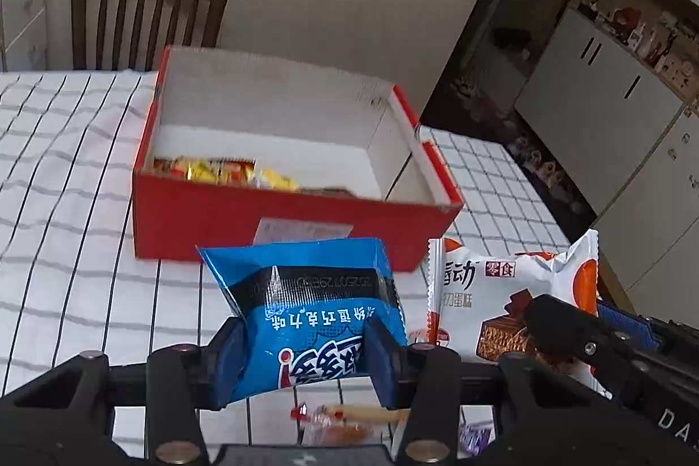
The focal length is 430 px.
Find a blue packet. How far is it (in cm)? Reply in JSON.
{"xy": [303, 299], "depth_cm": 15.3}
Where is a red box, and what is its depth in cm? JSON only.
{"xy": [325, 127], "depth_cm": 52.8}
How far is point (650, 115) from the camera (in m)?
1.501
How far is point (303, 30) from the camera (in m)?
1.165
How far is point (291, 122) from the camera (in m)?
0.515
